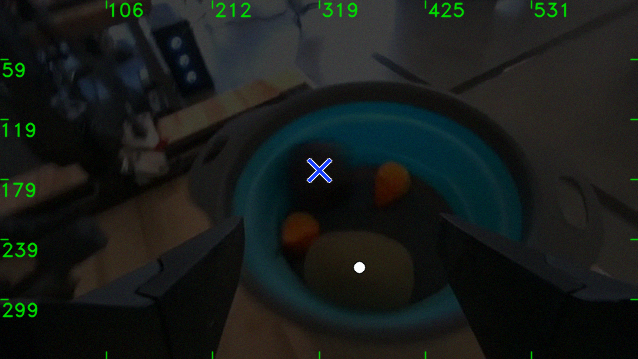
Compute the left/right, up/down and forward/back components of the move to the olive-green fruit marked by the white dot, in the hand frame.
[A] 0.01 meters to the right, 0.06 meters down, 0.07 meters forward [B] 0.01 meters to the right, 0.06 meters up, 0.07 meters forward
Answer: [A] 0.01 meters to the right, 0.06 meters down, 0.07 meters forward
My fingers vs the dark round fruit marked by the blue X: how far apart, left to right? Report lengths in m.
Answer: 0.01 meters to the left
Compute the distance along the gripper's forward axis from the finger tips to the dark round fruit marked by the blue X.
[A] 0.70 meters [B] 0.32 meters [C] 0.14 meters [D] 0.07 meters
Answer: [C] 0.14 meters
